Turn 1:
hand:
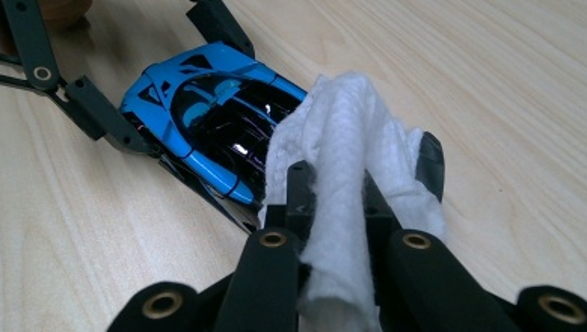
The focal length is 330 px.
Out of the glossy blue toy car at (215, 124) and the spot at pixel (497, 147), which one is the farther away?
The spot at pixel (497, 147).
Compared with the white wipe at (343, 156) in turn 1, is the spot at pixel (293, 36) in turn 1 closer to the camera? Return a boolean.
False
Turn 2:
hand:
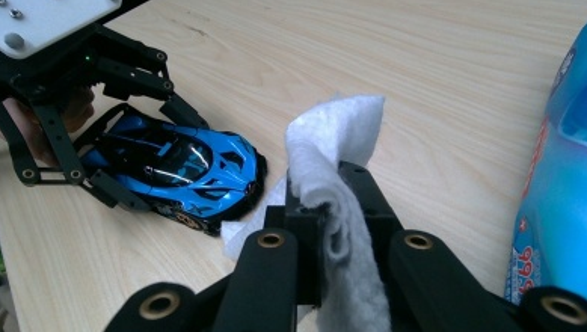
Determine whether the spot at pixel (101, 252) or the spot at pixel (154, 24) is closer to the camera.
The spot at pixel (101, 252).
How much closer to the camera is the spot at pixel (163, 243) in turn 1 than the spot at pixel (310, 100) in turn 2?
0.137 metres.
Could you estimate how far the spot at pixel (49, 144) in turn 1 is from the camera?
0.163 metres.
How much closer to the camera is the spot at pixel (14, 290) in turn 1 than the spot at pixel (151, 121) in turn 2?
0.122 metres.
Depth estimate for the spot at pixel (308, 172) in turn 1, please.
0.089 metres.
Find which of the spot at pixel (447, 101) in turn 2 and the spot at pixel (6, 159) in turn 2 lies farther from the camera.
The spot at pixel (6, 159) in turn 2.
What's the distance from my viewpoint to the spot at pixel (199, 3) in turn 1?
0.158 metres.
